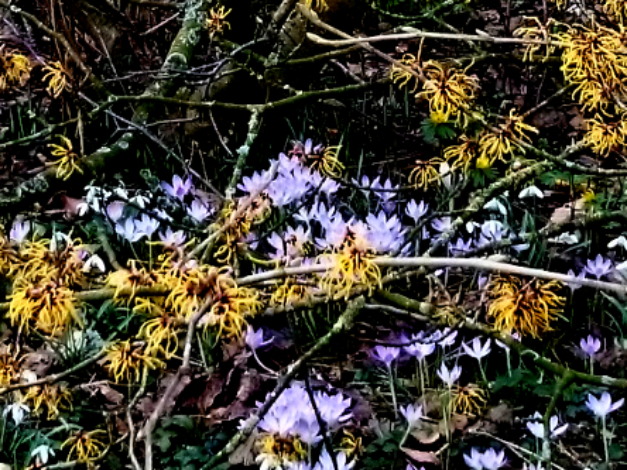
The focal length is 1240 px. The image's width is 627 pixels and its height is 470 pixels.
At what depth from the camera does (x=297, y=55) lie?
3779 millimetres

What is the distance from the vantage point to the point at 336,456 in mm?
2653

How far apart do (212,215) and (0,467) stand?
877mm

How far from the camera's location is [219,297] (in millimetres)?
1492

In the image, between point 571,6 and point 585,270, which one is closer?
point 585,270

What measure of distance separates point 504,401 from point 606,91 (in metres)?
1.14

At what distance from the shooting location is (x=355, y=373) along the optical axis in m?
3.21

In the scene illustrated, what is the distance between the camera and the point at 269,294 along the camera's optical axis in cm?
206

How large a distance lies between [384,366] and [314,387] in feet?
0.87

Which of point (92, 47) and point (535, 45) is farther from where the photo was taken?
point (92, 47)

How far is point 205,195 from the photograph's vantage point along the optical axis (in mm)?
3634

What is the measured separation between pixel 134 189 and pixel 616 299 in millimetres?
1491

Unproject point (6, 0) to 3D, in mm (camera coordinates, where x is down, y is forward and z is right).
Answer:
(-901, 4694, -1180)

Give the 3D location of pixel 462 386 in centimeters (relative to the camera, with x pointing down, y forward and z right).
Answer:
(38, 310, 37)

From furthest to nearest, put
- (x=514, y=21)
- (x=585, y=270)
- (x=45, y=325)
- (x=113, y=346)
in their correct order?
(x=514, y=21) → (x=585, y=270) → (x=113, y=346) → (x=45, y=325)

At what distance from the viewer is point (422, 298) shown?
10.8 ft

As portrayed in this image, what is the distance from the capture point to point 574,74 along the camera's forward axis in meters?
2.09

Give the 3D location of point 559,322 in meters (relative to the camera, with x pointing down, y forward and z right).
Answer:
(0.23, 3.30, 0.65)

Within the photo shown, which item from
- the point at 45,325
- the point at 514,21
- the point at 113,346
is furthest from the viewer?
the point at 514,21

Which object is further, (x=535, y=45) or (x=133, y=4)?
(x=133, y=4)

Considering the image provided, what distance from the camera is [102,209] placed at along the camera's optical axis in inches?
141

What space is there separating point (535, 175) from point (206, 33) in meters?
1.11

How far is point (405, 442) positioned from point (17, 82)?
1.37 metres
